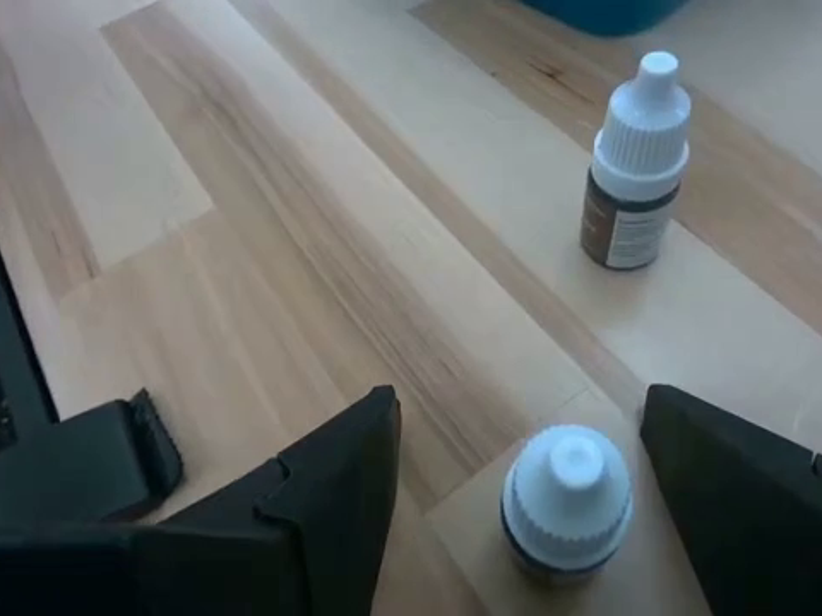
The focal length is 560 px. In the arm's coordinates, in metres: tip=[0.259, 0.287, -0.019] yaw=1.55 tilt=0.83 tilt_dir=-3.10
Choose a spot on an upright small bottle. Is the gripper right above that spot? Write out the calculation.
Upright small bottle: pixel (565, 497)
Spot straight below the gripper: (525, 414)
Error right in the image ≈ 0.003 m
Error up in the image ≈ -0.022 m
Image right, in the arm's axes = (cos(yaw), sin(yaw)) = (cos(1.55), sin(1.55)) = (0.021, 1.000)
Image up, in the arm's axes = (-sin(yaw), cos(yaw)) = (-1.000, 0.021)
Move = error right * image right + error up * image up = 0.003 * (0.021, 1.000) + (-0.022) * (-1.000, 0.021) = (0.022, 0.003) m
Target = tip + move = (0.259, 0.287) + (0.022, 0.003) = (0.281, 0.290) m
Distance to move = sqrt(0.022^2 + 0.003^2) = 0.022 m
Lined up (within 0.02 m)? 0.022 >= 0.02, so no
